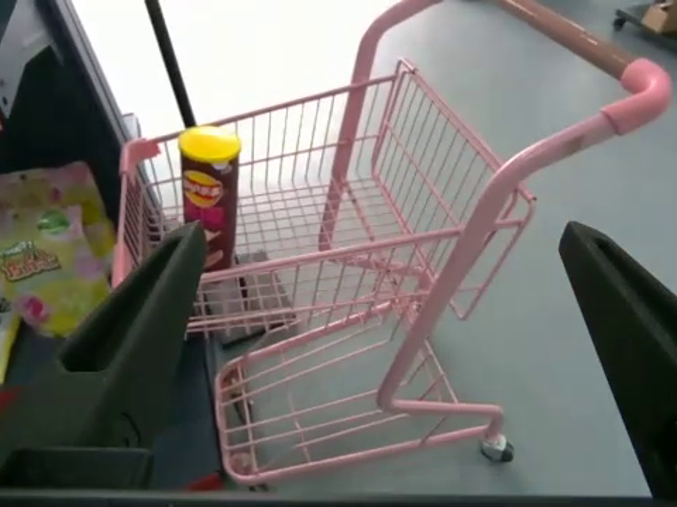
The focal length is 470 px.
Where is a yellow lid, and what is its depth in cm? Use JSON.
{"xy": [208, 142], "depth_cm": 52.0}
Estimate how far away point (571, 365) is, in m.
1.303
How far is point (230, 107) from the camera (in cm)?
216.7
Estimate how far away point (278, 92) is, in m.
2.251
